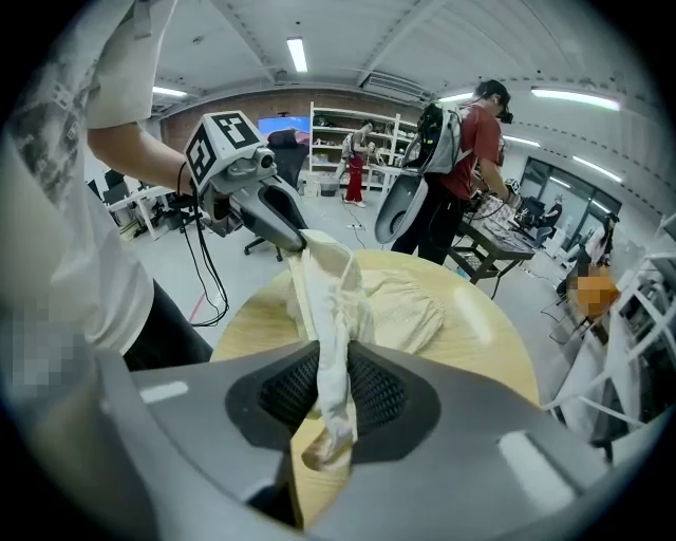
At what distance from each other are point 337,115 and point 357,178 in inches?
82.05

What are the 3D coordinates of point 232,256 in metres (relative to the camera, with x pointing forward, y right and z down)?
(1.511, -1.120, -0.070)

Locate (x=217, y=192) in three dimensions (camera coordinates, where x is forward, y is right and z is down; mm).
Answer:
(140, -132, -76)

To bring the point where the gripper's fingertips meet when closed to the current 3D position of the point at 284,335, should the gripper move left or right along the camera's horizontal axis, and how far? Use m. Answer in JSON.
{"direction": "left", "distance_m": 0.077}

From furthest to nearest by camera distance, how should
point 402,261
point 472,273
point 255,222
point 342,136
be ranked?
1. point 342,136
2. point 472,273
3. point 402,261
4. point 255,222

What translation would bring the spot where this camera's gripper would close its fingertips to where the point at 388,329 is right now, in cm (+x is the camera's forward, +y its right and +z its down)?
(13.1, 8.7, 5.3)

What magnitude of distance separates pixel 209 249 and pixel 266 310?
1.92m

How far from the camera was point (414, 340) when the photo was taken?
0.712ft

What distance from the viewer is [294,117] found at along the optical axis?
291.1 centimetres

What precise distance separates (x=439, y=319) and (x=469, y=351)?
7.8 cm

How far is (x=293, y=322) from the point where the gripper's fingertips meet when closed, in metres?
0.16

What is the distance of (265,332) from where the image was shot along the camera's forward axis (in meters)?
0.23

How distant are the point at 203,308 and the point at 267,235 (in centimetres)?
136.6

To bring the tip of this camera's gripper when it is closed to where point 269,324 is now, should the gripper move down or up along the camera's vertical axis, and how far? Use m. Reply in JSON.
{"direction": "down", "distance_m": 0.050}

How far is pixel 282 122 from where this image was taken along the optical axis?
292.8 centimetres

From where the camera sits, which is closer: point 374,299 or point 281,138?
point 374,299

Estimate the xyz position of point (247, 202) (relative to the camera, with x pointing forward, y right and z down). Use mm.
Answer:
(151, -97, -65)

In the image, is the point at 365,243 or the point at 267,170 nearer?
the point at 267,170

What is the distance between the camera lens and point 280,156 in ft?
4.50

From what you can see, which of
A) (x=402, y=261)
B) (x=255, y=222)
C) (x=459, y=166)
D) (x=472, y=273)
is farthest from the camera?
(x=472, y=273)

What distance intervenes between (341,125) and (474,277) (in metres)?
4.30

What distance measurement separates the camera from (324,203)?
2915 mm

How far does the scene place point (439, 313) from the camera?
256 mm

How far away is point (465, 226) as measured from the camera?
37.44 inches

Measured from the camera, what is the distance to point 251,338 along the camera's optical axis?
218 millimetres

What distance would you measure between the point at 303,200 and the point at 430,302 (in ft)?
10.35

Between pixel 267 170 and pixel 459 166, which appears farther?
pixel 459 166
